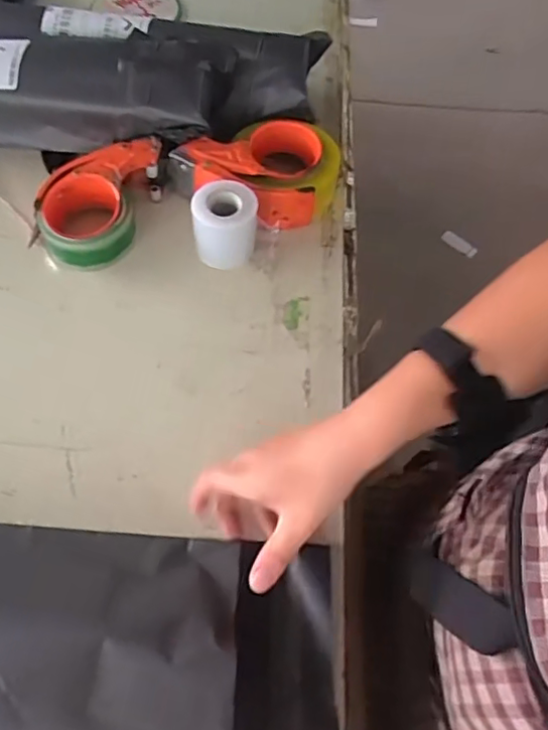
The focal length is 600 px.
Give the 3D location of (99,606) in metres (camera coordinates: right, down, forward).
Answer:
(-0.120, 0.161, 0.423)

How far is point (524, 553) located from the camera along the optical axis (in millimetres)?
321

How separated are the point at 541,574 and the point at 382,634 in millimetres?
253

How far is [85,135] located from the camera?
24.48 inches

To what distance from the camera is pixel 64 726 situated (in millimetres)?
378

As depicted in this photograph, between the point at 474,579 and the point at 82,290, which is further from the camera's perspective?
the point at 82,290

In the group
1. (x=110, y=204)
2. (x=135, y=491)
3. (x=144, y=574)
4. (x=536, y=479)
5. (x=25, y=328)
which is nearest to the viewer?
(x=536, y=479)

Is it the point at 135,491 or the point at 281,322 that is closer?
the point at 135,491

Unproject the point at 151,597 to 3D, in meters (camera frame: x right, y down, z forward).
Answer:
(-0.086, 0.159, 0.435)

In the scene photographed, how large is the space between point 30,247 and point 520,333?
480mm

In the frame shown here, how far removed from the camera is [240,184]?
592mm

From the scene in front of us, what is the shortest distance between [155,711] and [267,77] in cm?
62.5

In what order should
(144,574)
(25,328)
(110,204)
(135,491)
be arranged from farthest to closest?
(110,204) > (25,328) > (135,491) > (144,574)

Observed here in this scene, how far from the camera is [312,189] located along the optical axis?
604 millimetres

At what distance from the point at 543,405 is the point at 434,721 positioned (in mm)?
231

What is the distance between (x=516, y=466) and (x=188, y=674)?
0.262 m

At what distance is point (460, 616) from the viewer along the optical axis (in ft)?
1.256

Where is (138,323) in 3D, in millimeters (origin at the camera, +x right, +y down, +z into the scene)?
(-133, -42, 576)

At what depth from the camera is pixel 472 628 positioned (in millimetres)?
373

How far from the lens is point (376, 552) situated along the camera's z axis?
0.543 m

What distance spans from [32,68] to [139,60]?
0.431 ft

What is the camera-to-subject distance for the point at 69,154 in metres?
0.638

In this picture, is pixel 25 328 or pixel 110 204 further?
pixel 110 204
